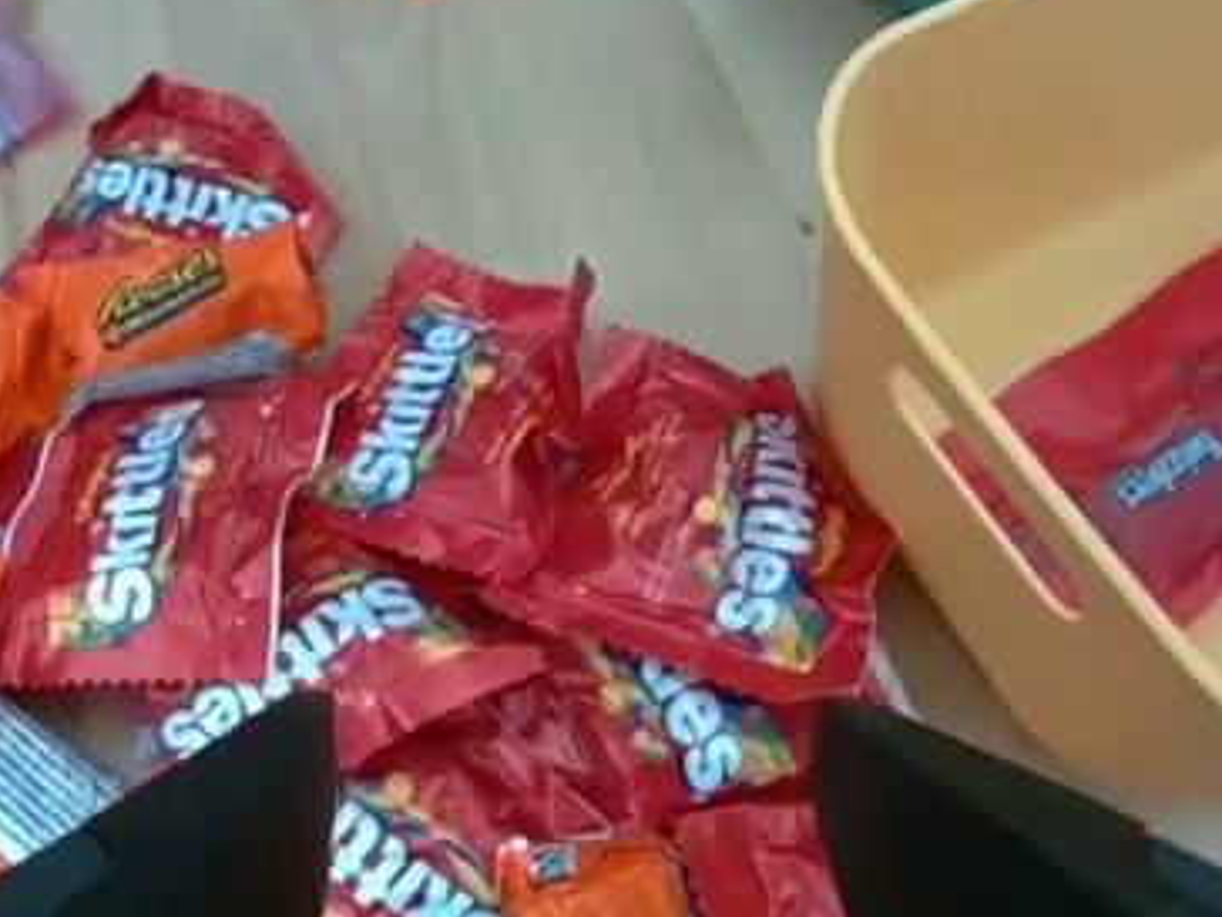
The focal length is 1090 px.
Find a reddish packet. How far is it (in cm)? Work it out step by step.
Location: (716, 562)
Opposite edges: (574, 470), (880, 570)
Apparent size = sqrt((880 - 574)^2 + (570 - 470)^2) = 322 px
Physical size ≈ 6.4 cm
Distance from the camera = focal length * physical size / apparent size = 1090 * 6.4 / 322 = 21.7 cm
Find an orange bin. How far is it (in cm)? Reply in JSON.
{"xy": [1200, 82], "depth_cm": 22.9}
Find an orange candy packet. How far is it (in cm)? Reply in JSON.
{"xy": [595, 901], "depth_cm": 18.6}
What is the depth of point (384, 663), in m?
0.200
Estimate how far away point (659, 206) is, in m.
0.271
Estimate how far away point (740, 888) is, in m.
0.192
